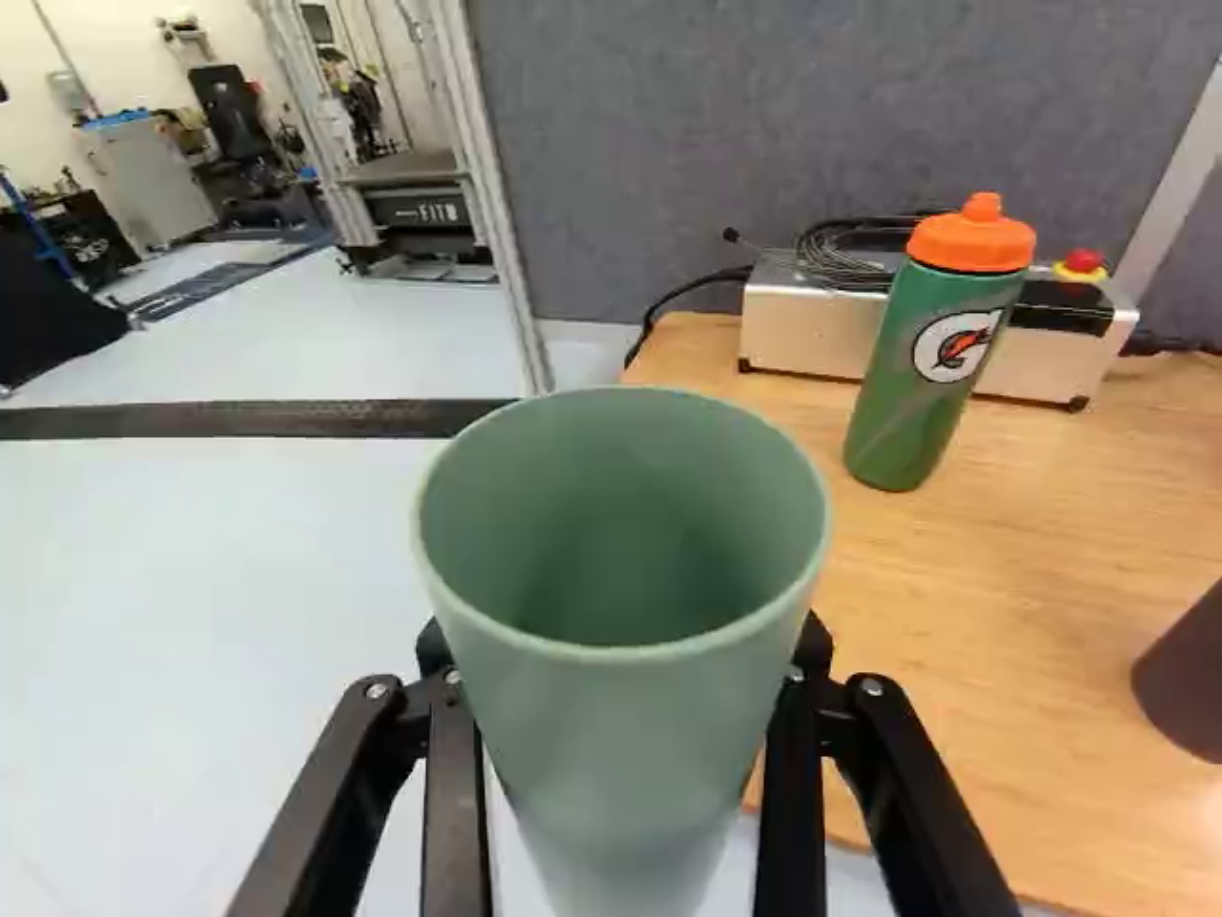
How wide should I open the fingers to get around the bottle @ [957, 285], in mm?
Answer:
71
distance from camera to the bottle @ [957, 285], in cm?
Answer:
27.4
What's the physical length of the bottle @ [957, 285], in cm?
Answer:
21.3
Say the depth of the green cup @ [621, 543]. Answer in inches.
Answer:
5.1
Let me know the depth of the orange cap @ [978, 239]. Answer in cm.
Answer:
26.4
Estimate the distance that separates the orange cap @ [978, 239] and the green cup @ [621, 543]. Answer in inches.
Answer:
11.6
